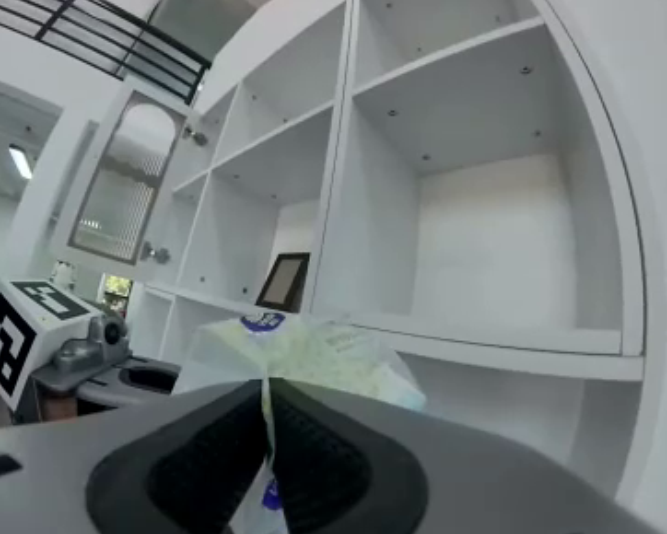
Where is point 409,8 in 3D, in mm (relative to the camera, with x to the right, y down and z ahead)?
(185, -511, 437)

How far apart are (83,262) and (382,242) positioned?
777mm

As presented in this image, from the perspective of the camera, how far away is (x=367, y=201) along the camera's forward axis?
15.04 inches

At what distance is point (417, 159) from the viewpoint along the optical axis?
486mm

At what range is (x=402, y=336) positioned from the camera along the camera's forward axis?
24.1 cm

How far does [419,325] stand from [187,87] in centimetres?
309.1

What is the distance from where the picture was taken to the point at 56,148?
1223 millimetres

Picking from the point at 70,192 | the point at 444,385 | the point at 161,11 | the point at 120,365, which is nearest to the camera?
the point at 120,365

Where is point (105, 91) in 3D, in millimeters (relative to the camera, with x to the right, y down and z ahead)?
(-1720, -1391, 1446)

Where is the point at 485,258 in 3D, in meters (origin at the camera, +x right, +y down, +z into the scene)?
(0.247, -0.010, 0.442)

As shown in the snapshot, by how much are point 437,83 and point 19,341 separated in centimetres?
48.9

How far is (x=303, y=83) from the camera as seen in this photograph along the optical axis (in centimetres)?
68.2

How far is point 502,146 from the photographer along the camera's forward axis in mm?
412

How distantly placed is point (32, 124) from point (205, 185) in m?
3.105

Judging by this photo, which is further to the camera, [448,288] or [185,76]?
[185,76]

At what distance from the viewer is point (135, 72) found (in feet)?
5.900

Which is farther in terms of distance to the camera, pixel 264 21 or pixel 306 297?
pixel 264 21

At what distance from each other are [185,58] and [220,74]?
996 millimetres

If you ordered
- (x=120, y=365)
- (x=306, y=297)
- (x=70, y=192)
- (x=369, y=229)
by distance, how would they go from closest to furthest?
(x=120, y=365)
(x=306, y=297)
(x=369, y=229)
(x=70, y=192)

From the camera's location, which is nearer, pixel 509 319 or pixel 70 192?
pixel 509 319

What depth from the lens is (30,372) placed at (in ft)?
0.342

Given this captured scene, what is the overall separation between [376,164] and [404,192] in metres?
0.096

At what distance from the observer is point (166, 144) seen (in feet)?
2.493
